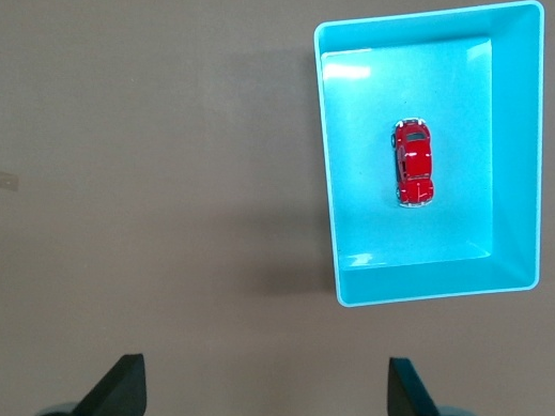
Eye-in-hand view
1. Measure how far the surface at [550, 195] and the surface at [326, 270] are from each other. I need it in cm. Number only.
32.5
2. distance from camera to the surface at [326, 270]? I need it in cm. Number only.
58.6
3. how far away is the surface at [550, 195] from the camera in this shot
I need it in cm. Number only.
54.8
